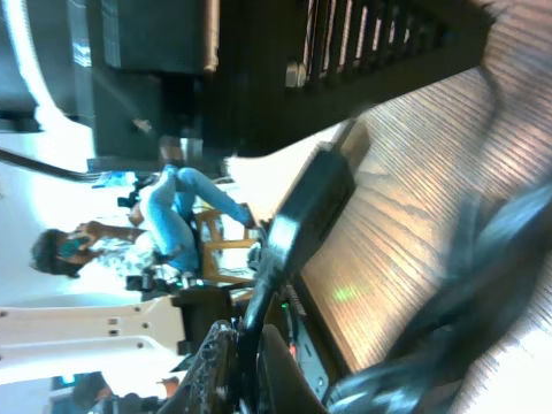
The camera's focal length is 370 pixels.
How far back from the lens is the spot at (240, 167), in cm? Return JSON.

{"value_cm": 67.9}

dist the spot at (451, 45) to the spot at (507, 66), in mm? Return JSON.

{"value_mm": 116}

